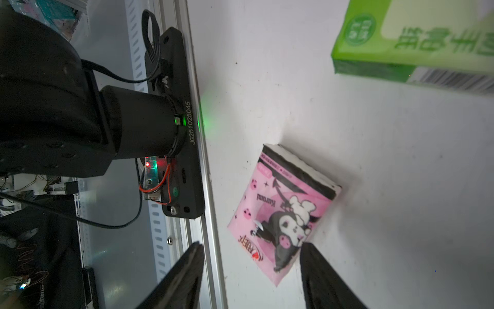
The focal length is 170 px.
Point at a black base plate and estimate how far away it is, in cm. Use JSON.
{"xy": [186, 120], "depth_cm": 18.2}
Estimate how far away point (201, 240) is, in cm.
19.5
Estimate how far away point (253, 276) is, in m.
0.156
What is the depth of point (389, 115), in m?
0.097
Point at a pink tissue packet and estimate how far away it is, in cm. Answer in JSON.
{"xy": [283, 211], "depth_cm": 10.7}
